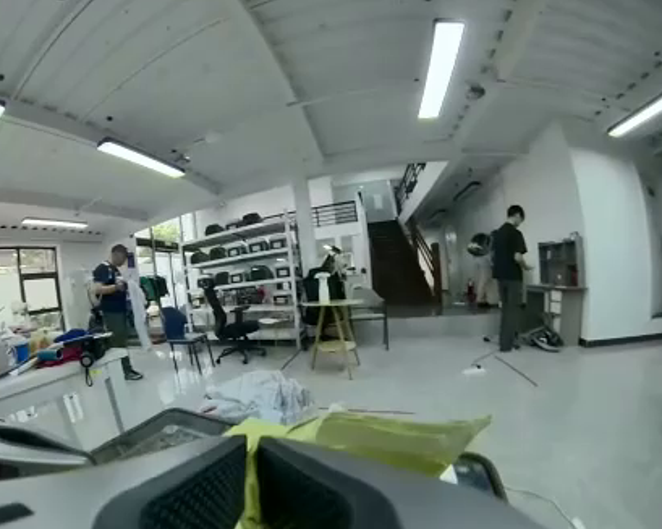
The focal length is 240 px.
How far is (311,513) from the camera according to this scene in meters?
0.070

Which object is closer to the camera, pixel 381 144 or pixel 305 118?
pixel 305 118

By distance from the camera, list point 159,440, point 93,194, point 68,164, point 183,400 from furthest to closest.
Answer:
point 93,194 → point 68,164 → point 183,400 → point 159,440

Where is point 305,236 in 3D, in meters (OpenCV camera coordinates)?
(-0.388, -0.433, 3.854)

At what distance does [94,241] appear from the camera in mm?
3904

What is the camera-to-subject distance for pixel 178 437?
310 millimetres

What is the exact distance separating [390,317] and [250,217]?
262.0cm

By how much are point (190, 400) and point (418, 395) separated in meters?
1.874

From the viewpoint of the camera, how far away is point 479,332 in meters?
3.436

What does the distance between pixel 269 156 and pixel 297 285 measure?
1952 millimetres

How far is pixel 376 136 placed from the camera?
11.385ft

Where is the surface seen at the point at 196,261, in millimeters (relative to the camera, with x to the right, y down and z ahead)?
(-2188, -130, 3666)

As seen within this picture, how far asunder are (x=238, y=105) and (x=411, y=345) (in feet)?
11.209

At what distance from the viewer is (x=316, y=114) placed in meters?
2.791

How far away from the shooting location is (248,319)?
3400mm

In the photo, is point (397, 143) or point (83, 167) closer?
point (83, 167)

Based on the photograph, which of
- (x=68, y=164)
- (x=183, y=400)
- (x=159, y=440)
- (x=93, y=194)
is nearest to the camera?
(x=159, y=440)

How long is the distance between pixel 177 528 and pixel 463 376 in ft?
8.247

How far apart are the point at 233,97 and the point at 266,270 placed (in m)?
2.260

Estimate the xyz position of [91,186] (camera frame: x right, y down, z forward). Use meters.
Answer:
(-3.387, -1.422, 2.558)

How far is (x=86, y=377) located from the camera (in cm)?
36.1

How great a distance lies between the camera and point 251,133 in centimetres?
285.9
